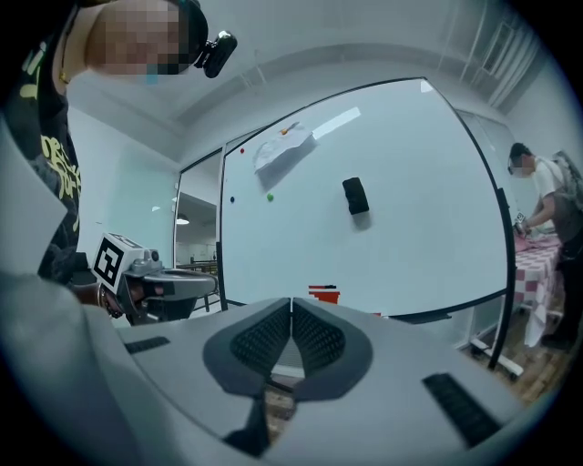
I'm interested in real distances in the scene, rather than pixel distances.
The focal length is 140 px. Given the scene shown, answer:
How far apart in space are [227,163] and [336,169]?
2.250ft

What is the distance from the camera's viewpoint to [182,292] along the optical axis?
0.148 meters

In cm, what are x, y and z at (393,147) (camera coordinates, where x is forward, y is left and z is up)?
(34.9, -34.3, 27.8)

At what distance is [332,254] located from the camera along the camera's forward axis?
422mm

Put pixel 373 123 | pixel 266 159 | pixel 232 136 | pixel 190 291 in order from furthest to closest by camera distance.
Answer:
1. pixel 232 136
2. pixel 266 159
3. pixel 373 123
4. pixel 190 291

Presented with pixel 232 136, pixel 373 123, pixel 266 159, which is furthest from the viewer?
pixel 232 136

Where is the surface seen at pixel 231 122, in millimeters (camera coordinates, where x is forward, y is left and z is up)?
(1432, 763, 1426)

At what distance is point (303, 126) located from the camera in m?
0.522

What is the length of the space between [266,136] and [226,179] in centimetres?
34.2

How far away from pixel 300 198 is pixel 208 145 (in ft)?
5.935

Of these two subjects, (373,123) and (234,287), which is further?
(234,287)

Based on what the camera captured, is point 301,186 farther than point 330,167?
Yes

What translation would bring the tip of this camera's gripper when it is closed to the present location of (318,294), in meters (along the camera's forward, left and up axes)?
(0.317, -0.099, -0.155)

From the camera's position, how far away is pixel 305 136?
49.5cm

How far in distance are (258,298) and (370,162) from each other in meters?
0.668

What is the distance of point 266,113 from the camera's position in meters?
1.294

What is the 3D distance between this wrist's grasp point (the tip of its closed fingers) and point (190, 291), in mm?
144

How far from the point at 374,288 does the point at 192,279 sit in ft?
1.426

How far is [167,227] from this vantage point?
139.0 cm

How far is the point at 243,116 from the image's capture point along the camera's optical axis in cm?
139.2

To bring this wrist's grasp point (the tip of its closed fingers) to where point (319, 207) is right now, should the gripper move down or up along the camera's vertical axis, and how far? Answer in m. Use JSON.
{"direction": "up", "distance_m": 0.134}

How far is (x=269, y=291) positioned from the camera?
1.702 feet

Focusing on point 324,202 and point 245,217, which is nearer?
point 324,202

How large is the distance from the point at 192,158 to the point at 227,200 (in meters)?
1.536

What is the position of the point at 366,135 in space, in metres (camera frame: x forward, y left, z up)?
(0.396, -0.274, 0.347)

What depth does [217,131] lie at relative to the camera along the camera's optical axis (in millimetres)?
1480

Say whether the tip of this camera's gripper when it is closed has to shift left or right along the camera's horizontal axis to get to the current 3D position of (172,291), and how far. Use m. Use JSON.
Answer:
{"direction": "left", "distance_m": 0.147}
